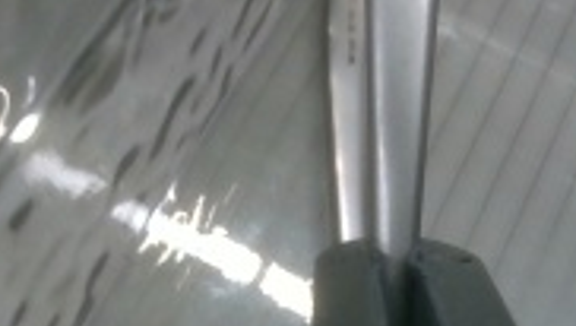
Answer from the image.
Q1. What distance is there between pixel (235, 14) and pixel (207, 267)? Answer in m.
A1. 0.065

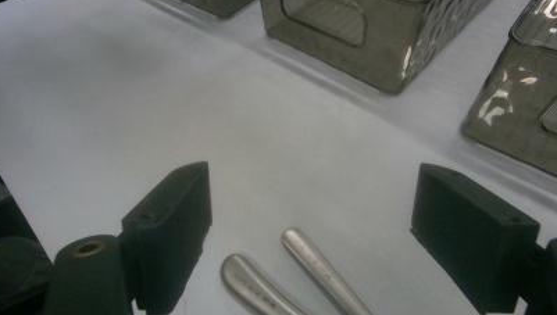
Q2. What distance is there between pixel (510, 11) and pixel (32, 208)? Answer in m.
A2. 0.440

